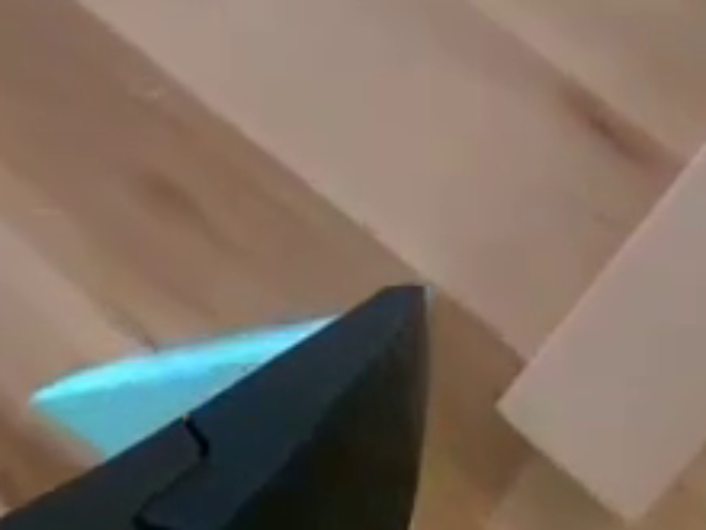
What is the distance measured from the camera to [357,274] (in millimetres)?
195

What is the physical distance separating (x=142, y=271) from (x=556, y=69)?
8.8cm

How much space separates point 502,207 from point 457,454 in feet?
0.149

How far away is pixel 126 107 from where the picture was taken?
208mm

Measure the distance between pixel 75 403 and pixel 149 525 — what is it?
0.152 m

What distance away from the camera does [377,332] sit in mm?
95

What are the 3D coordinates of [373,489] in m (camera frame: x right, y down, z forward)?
(0.002, 0.018, 0.090)

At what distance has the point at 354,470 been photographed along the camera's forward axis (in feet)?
0.281

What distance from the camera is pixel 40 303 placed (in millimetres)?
220

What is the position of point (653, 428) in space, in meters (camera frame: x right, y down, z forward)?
(0.048, 0.027, 0.164)

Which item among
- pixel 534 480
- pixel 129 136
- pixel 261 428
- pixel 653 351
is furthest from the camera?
pixel 129 136

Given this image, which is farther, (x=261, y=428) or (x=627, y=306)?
(x=627, y=306)

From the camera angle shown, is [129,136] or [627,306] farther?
[129,136]

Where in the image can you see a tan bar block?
(688, 354)

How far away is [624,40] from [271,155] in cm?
6.9

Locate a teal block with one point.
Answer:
(184, 383)

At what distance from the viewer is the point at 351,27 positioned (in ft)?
0.623

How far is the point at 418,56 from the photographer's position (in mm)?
186

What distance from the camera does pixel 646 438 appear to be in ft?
0.541
